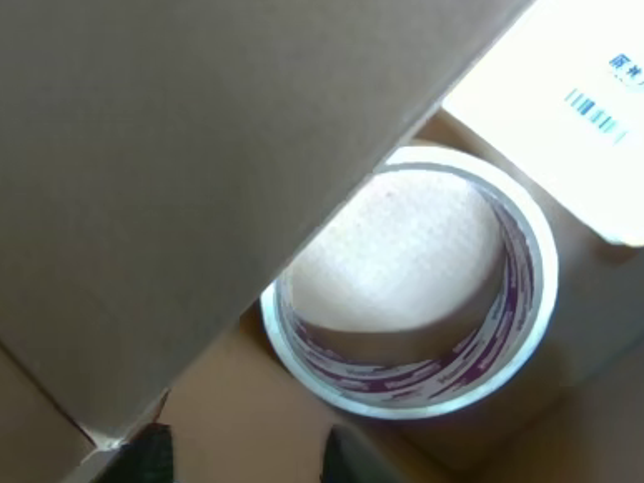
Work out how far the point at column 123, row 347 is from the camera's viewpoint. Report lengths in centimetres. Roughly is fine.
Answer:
About 10 centimetres from the camera.
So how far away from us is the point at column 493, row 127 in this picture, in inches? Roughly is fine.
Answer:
Roughly 7 inches.
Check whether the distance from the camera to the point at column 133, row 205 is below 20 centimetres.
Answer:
Yes
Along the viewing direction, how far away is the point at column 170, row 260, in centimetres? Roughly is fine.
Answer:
The depth is 9 centimetres.
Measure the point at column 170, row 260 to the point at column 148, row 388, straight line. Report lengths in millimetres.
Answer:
Roughly 25 millimetres.
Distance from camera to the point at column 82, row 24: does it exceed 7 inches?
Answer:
No
